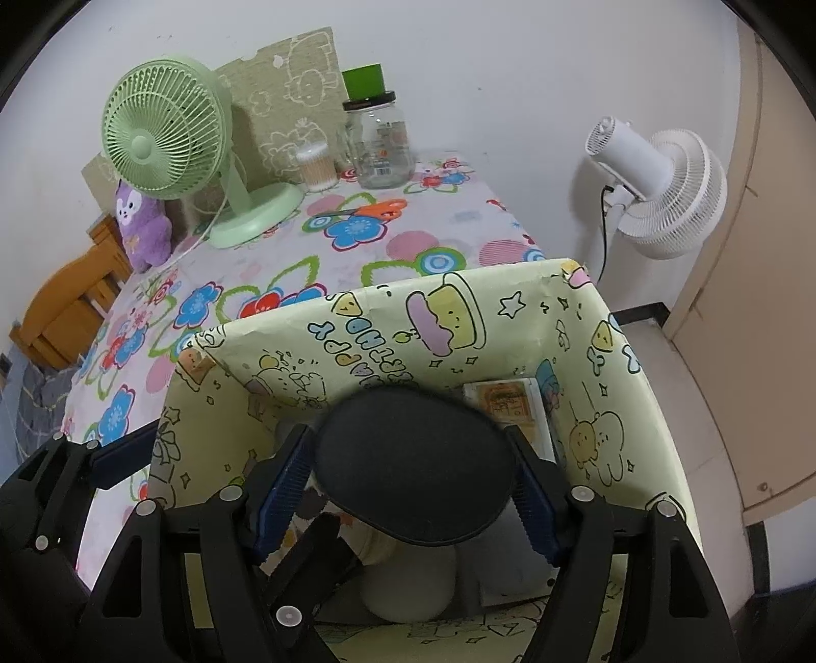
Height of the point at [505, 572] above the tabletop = 0.030 m
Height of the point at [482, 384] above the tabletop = 0.031 m
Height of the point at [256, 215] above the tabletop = 0.020 m
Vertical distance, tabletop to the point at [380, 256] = 0.000 m
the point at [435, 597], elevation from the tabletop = 0.022 m
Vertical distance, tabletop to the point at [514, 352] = 0.049 m
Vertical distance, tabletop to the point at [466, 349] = 0.059 m
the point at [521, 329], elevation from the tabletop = 0.065 m
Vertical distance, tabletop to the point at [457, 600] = 0.022 m
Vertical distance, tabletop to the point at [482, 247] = 0.000 m
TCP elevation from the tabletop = 0.061 m
